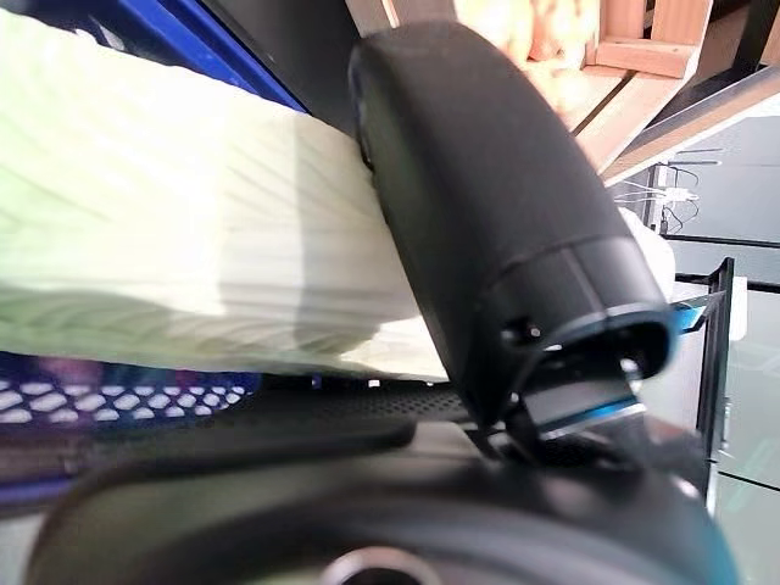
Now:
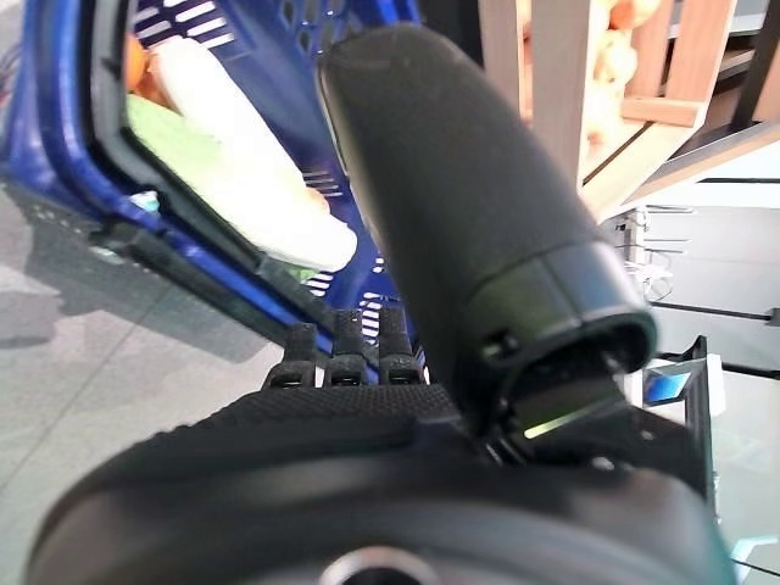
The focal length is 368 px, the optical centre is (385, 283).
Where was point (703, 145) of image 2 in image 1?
[692, 103]
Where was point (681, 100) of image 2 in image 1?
[669, 43]
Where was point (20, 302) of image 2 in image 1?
out of view
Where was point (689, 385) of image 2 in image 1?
[711, 308]
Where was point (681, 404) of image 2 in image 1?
[702, 329]
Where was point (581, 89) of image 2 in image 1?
hidden
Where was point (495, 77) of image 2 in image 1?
hidden
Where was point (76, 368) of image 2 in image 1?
hidden
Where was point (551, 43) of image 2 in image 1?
hidden
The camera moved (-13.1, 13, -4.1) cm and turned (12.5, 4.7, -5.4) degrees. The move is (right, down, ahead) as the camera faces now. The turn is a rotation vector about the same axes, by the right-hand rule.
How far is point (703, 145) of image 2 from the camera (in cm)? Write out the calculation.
Match in image 1: (692, 103)
Lens distortion: small
Corrected for the turn = (692, 103) rotated by (-12.5, -4.7, 5.4) degrees = (636, 225)
Parallax in y = 225 − 145 = 80 px
Pixels from centre = 225 − 283 = -58 px
Depth = (focal length × move down − pixels from centre × move ahead) ÷ parallax = (368 × 13 − (-58) × (-4.1)) ÷ 80 = (4784 − 237.8) ÷ 80 = 4546.2 ÷ 80 = 56.8 cm
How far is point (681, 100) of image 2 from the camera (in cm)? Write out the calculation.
Match in image 1: (669, 43)
Lens distortion: small
Corrected for the turn = (669, 43) rotated by (-12.5, -4.7, 5.4) degrees = (614, 175)
Parallax in y = 175 − 100 = 75 px
Pixels from centre = 175 − 283 = -108 px
Depth = (focal length × move down − pixels from centre × move ahead) ÷ parallax = (368 × 13 − (-108) × (-4.1)) ÷ 75 = (4784 − 442.8) ÷ 75 = 4341.2 ÷ 75 = 57.9 cm
